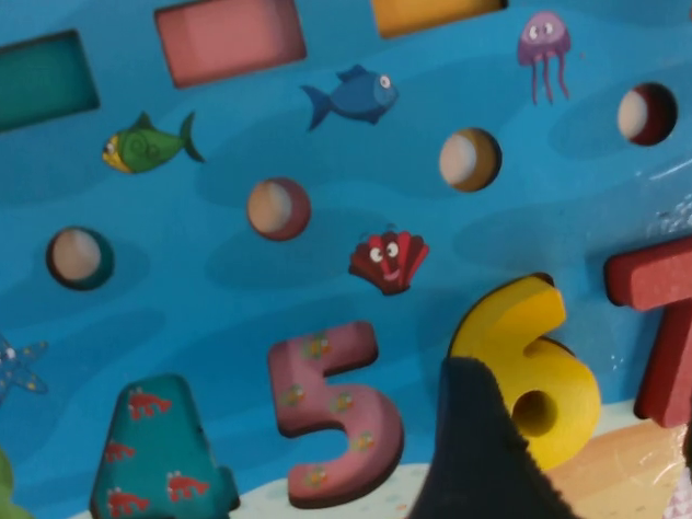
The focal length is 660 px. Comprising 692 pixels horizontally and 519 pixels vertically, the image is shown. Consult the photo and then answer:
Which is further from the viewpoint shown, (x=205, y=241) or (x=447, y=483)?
(x=205, y=241)

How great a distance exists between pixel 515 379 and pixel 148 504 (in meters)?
0.081

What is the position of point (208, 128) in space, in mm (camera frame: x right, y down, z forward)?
(-26, -25, 126)

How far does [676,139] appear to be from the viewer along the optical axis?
0.446 ft

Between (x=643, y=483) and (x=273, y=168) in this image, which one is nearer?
(x=273, y=168)

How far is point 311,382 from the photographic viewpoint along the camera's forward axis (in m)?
0.139

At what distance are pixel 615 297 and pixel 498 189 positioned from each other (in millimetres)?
34

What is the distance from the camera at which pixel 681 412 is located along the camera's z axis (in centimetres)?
14.1

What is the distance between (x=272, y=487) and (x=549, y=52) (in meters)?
0.105

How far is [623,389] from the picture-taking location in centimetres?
14.5

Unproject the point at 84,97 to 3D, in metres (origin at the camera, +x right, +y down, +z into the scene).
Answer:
(-0.048, -0.030, 0.124)

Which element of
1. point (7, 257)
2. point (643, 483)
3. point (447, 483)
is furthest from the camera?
point (643, 483)

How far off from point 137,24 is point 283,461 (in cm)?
9.0

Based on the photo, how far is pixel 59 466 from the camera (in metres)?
0.135

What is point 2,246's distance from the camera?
126mm

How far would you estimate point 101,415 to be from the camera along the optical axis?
0.440ft

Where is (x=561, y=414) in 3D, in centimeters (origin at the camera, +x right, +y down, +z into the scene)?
(4.4, 3.2, 13.6)

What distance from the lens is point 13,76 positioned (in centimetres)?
12.3

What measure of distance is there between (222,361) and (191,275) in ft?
0.062

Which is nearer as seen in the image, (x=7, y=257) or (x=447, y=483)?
(x=447, y=483)

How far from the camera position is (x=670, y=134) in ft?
0.445

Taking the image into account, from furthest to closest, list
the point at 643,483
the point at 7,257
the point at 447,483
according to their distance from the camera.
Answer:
the point at 643,483, the point at 7,257, the point at 447,483

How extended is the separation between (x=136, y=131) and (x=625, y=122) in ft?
0.315
